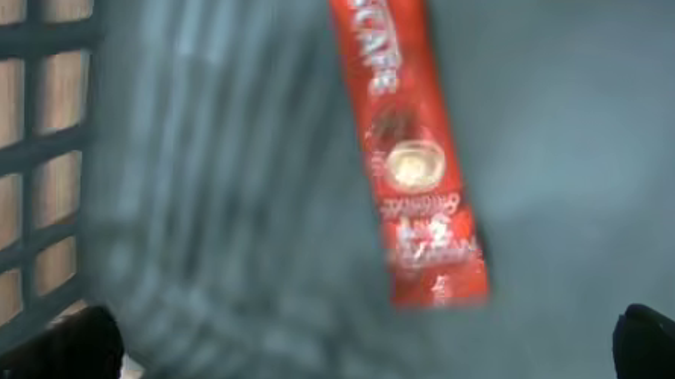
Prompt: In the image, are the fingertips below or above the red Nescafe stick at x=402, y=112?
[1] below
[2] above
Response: 1

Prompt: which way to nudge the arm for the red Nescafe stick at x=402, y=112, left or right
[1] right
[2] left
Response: 1

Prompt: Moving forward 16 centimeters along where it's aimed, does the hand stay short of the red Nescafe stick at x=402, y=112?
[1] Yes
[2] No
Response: 2

